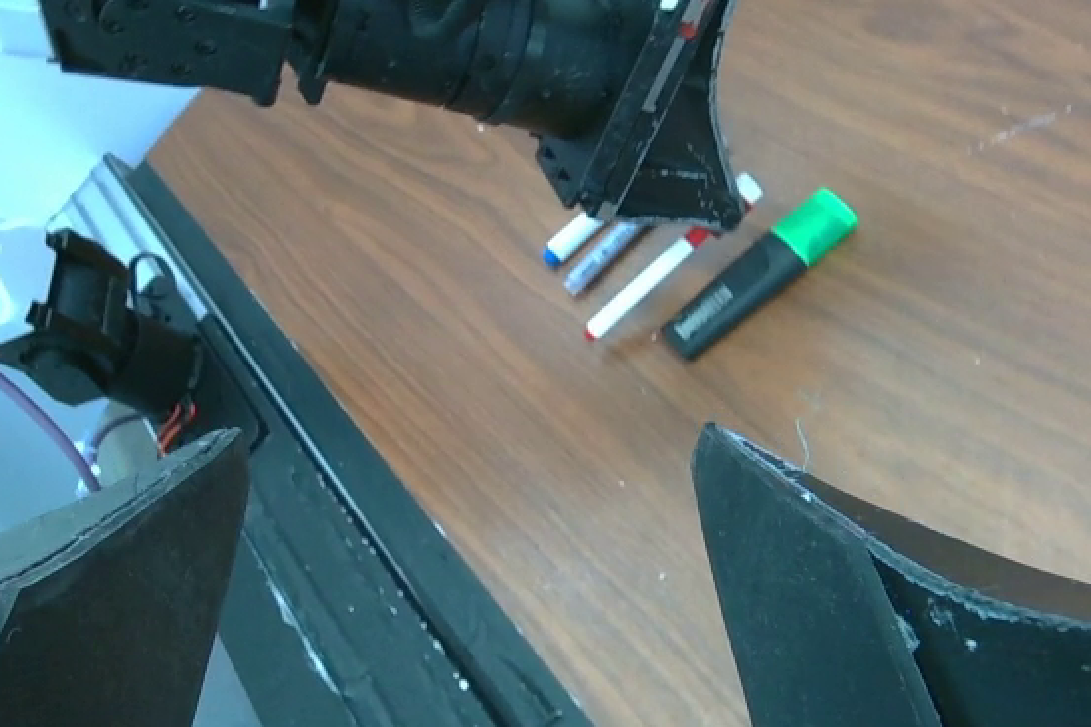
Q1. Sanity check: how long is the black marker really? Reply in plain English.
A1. Looks like 10.6 centimetres.

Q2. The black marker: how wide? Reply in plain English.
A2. Just about 2.4 centimetres.

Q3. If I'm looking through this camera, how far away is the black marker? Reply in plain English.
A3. Approximately 37.5 centimetres.

